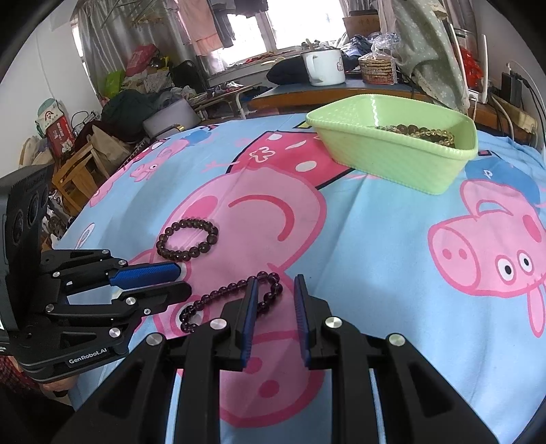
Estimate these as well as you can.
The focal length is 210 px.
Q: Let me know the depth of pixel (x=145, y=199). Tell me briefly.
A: It's about 0.288 m away.
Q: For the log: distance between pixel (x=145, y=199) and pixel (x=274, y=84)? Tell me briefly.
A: Best guess: 1.924 m.
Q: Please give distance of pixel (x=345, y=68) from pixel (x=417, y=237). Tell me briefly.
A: My estimate is 0.557 m.
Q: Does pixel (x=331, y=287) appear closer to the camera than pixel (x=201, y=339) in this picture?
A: No.
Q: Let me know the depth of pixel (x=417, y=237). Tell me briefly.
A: The camera is 0.123 m from pixel (x=417, y=237).
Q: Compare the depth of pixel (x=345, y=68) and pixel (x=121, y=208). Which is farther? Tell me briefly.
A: Farther: pixel (x=345, y=68)
